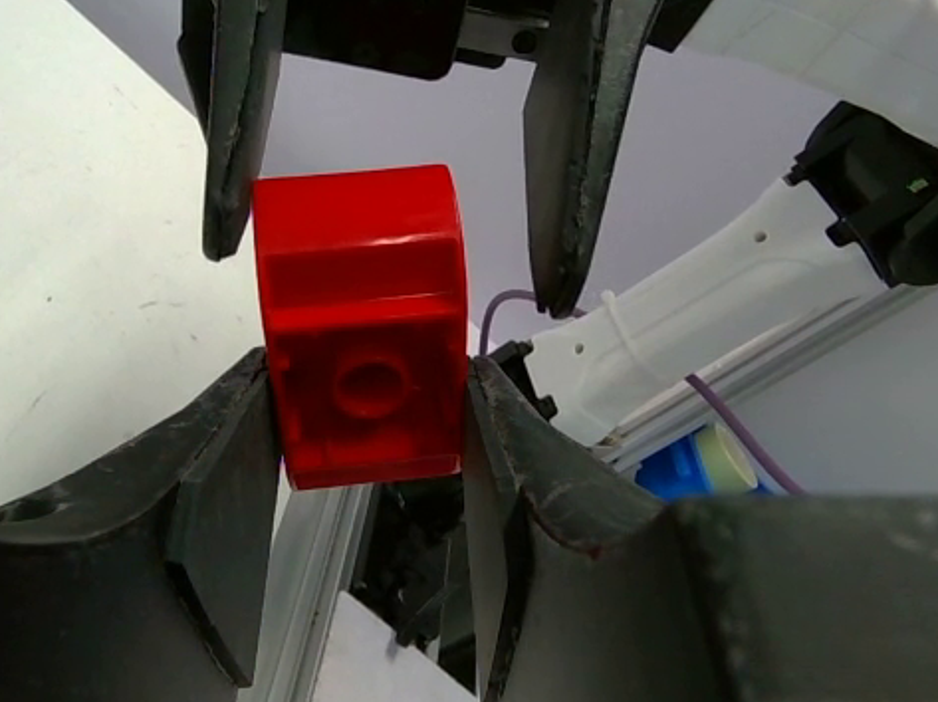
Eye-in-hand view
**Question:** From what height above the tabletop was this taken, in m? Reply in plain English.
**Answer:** It's 0.339 metres up.

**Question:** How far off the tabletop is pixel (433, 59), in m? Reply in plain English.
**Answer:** Its height is 0.295 metres.

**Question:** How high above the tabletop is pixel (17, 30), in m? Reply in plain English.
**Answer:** It's 0.000 metres up.

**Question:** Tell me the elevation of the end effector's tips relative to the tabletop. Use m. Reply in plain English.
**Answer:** The drop is 0.261 metres.

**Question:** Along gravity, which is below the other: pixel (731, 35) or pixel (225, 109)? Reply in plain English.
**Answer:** Pixel (225, 109) is lower.

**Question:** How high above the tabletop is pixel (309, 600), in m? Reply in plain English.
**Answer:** It's 0.000 metres up.

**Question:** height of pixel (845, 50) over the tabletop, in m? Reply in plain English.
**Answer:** It's 0.381 metres up.

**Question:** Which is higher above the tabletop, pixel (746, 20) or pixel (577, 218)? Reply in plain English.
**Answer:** Pixel (746, 20) is higher.

